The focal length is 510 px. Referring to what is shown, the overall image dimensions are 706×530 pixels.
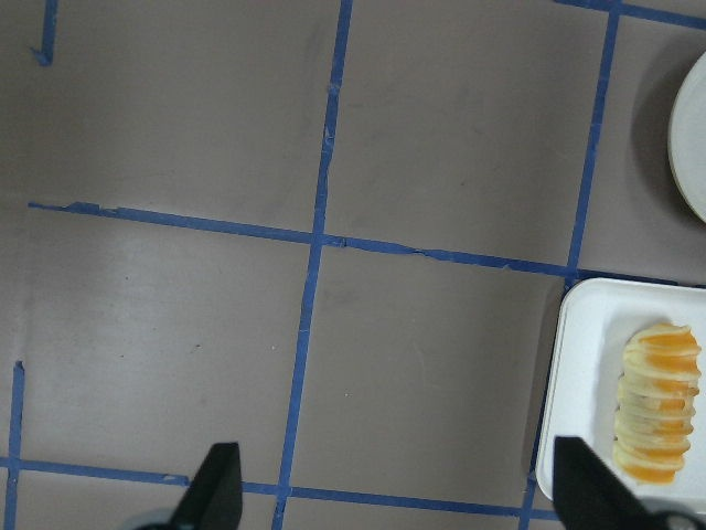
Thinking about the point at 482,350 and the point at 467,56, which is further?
the point at 482,350

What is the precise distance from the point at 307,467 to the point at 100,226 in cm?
28.7

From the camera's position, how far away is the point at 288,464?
480 millimetres

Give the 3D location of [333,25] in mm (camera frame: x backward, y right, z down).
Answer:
(-442, -19, -206)

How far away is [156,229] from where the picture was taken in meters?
0.450

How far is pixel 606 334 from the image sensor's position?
1.591 ft

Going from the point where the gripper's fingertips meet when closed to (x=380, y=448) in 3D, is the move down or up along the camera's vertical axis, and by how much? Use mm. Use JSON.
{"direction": "down", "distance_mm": 116}

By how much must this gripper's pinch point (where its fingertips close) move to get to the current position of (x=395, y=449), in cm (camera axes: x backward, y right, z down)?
(-32.6, 2.6, 11.7)

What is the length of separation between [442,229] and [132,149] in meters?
0.280

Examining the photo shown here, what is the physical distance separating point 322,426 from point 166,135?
296 mm

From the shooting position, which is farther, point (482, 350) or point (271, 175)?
point (482, 350)

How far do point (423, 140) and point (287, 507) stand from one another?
36.3 centimetres

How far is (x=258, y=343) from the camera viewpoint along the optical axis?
467 mm

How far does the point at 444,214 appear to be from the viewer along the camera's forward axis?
0.466m

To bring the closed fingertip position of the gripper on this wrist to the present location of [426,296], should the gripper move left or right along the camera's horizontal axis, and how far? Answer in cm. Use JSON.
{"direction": "right", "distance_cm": 5.4}

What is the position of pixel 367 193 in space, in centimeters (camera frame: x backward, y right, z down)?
(-45.9, 1.1, -6.4)

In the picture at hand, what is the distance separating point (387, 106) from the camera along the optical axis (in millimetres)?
452

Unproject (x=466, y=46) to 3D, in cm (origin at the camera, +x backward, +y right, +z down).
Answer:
(-45.1, 9.7, -19.2)

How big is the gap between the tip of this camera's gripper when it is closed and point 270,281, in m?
0.317

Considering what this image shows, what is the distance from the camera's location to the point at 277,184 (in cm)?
45.3

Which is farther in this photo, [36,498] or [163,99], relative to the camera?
[36,498]

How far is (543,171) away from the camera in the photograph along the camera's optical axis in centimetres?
46.8

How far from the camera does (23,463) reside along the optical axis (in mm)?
464

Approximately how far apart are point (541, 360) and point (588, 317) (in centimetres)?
6.0

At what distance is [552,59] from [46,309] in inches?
19.67
